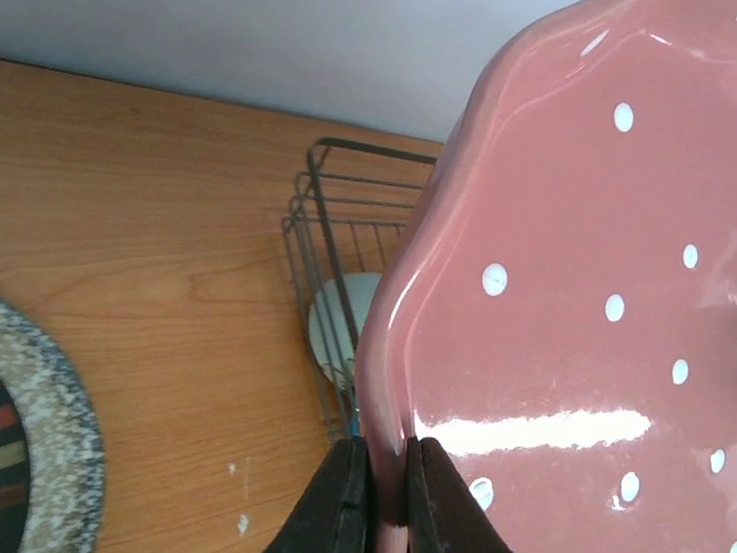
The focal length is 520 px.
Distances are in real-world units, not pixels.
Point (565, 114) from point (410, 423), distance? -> Around 8.1 centimetres, point to point.
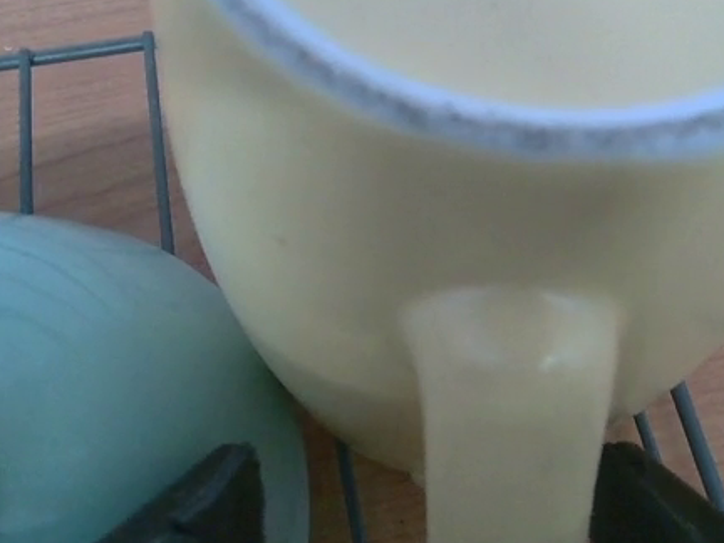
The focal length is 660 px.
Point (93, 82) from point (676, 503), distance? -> Around 18.3 centimetres, point to point.
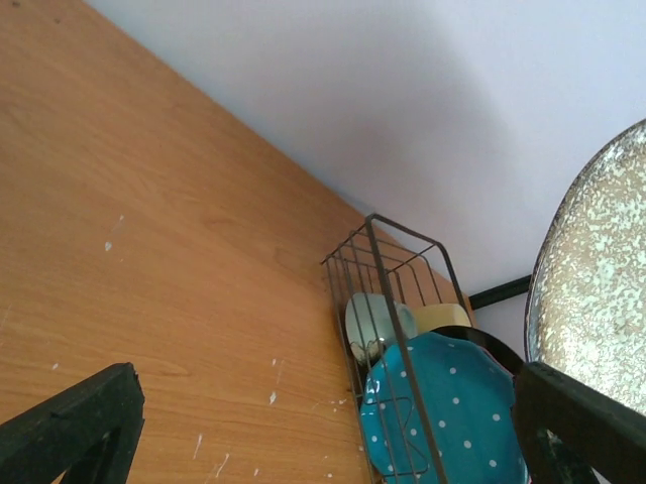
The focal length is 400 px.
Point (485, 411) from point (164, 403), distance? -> Around 33.5 centimetres, point to point.
